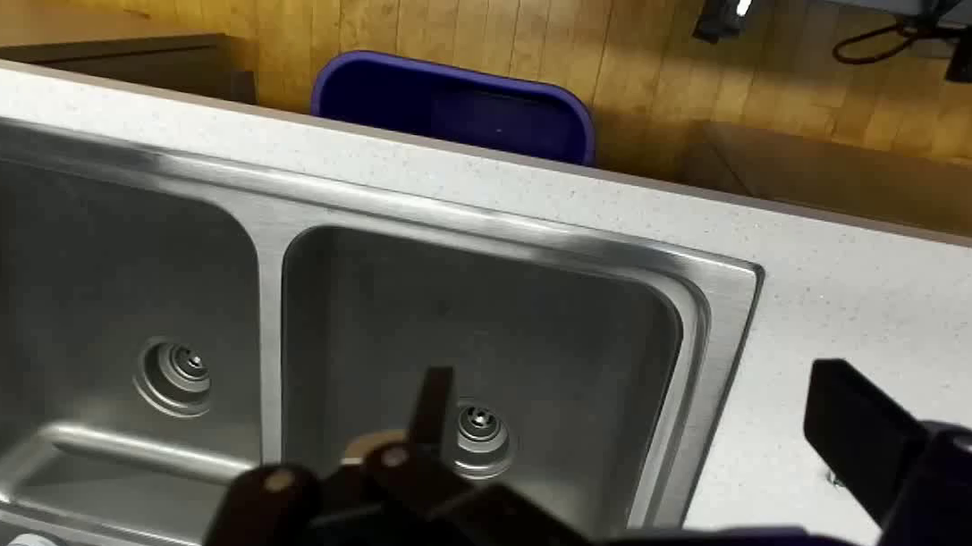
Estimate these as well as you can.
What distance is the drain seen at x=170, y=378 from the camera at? 833 mm
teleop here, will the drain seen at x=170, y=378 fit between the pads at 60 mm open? no
